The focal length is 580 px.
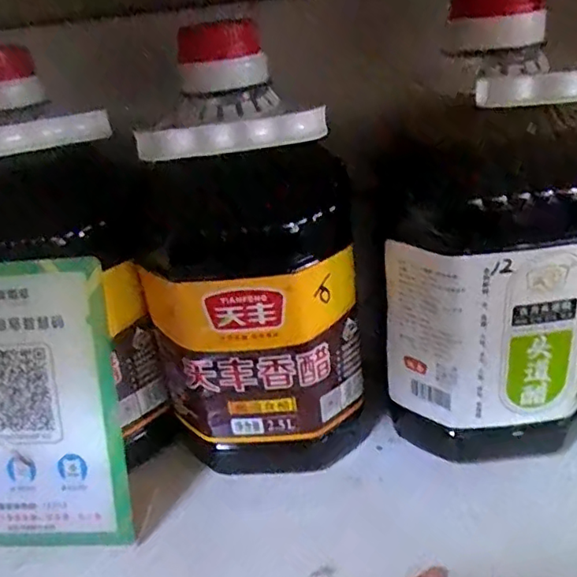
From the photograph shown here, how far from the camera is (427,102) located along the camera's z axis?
0.315 metres

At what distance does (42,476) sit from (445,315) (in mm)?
238

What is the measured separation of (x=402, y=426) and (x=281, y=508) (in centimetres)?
9.8

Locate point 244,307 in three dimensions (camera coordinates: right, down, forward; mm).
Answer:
(-23, 10, 309)

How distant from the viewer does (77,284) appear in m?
0.302

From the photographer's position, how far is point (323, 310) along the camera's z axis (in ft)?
1.041

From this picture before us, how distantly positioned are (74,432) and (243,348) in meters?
0.103

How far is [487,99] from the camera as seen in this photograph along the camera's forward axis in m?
0.244

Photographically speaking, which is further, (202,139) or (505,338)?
(505,338)

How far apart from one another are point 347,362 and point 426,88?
16.0 centimetres

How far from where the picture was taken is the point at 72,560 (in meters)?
0.328

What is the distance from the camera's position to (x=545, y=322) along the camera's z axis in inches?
11.89

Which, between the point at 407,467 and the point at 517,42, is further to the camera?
the point at 407,467

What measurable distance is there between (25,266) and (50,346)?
44 millimetres

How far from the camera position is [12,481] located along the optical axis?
0.325 m

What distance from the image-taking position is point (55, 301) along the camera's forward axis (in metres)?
0.306

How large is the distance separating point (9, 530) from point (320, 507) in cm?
17.8

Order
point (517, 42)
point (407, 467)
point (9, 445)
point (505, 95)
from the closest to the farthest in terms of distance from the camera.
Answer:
point (505, 95) → point (517, 42) → point (9, 445) → point (407, 467)

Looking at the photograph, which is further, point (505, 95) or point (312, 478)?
point (312, 478)

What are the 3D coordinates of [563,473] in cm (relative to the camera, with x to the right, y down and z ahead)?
(15.8, 10.6, 33.5)

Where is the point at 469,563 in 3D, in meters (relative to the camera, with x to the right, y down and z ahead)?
(0.091, 0.138, 0.293)

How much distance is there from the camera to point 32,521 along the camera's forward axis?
1.072 ft

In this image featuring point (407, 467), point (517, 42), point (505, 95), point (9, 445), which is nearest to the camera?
point (505, 95)
